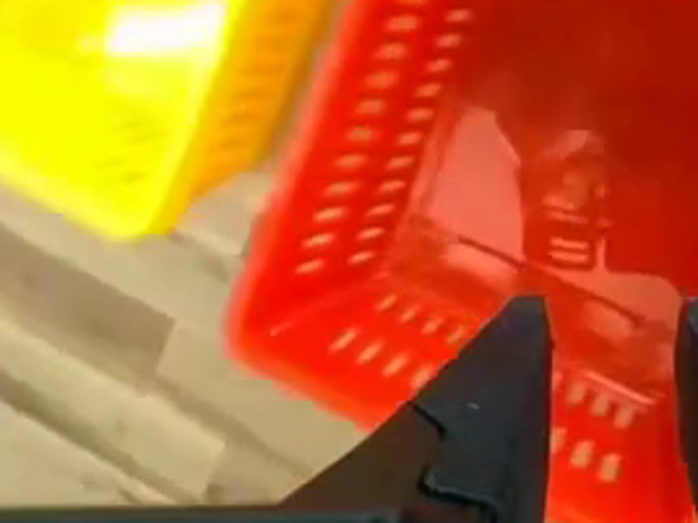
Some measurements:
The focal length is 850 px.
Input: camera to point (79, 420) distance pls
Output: Relative to the camera, point (79, 420) sits at a depth of 49.1 cm.
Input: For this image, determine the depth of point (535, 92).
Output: The estimated depth of point (535, 92) from the camera is 22.6 cm.
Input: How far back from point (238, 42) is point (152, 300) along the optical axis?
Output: From the camera, point (152, 300) is more distant than point (238, 42) by 26.8 cm.
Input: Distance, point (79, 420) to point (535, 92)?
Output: The actual distance between point (79, 420) and point (535, 92) is close to 34.9 cm.
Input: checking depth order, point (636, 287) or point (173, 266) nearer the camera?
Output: Checking point (636, 287) against point (173, 266), the one with less depth is point (636, 287).
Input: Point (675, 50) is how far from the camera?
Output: The camera depth at point (675, 50) is 20.9 cm.
